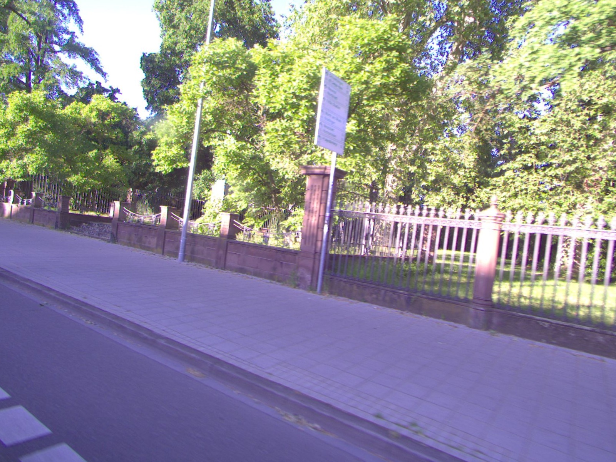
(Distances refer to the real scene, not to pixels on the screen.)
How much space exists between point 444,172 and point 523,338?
53.7 ft

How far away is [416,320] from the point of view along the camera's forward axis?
6.81 meters

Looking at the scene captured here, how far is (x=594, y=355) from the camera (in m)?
5.49

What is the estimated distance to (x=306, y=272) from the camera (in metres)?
8.79

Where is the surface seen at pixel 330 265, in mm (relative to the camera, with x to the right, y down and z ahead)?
(570, 802, 9282)

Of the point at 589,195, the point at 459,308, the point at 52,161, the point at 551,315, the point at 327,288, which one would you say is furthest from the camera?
the point at 52,161

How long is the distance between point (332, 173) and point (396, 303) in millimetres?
2997

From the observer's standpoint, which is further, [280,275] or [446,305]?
[280,275]

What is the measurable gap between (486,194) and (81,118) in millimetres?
22283

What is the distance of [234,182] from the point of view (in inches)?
604

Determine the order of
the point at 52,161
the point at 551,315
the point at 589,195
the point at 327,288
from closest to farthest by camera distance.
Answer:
the point at 551,315 < the point at 327,288 < the point at 589,195 < the point at 52,161

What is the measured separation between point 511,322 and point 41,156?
2072 centimetres

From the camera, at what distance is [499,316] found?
6.36 meters

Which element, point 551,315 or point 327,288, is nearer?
point 551,315

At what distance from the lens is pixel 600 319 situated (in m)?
6.28

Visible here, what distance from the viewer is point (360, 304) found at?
7708mm

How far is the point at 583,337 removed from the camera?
5.63 meters

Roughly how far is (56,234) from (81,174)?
628 cm

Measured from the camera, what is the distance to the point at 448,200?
21188 mm

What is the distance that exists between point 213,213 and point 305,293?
7.66 metres

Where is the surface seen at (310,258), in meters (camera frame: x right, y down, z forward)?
(0.06, 0.62, 8.76)

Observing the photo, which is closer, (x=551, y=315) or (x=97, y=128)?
(x=551, y=315)

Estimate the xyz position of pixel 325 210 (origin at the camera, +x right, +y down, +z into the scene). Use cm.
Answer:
(40, -45, 871)
